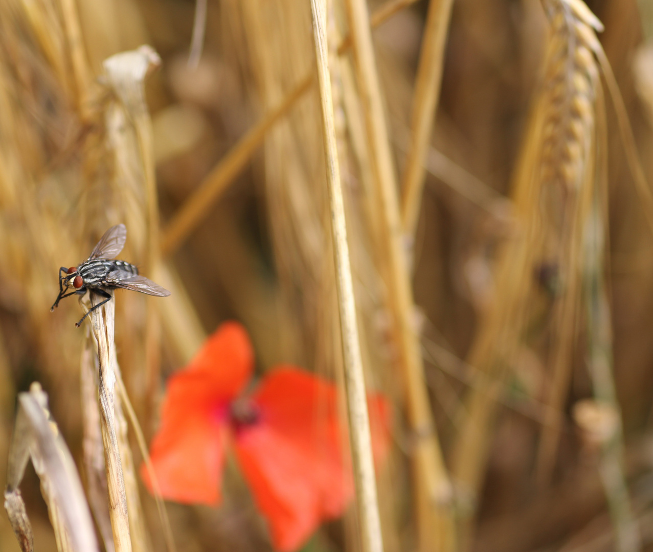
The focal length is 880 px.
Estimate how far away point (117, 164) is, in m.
0.115
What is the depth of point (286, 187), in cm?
14.6
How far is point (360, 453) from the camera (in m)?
0.105
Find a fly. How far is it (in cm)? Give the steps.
Pixel: (104, 273)
Edges: (59, 283), (136, 266)
Apparent size = √((136 − 59)² + (283 − 266)²) = 79 px
True size ≈ 1.0 cm
Depth = focal length × true size / apparent size = 880 × 1.0 / 79 = 11.1 cm
